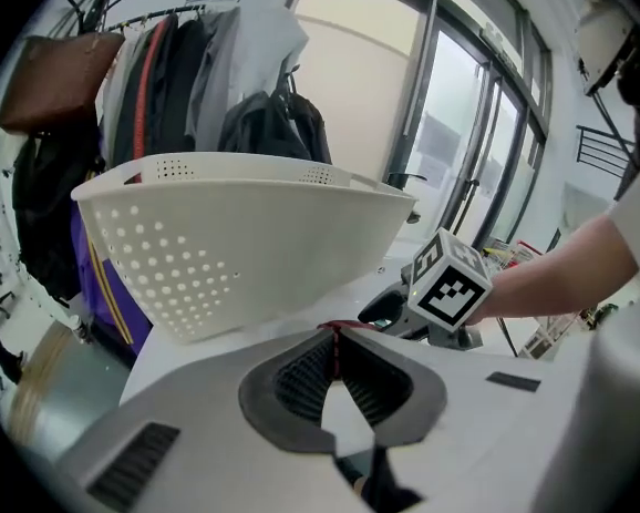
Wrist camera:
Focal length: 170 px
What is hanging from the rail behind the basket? Clothes and a brown bag
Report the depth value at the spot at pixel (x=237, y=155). 258 millimetres
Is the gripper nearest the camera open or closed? The gripper is partly open, with a gap between its fingers.
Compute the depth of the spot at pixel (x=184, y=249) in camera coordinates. 84 millimetres
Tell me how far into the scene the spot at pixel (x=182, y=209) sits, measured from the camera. 70 millimetres
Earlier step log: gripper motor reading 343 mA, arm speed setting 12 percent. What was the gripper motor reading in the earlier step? The gripper motor reading was 343 mA.
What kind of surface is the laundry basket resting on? It is resting on a smooth white tabletop.
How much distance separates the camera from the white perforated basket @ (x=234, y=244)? 102 millimetres
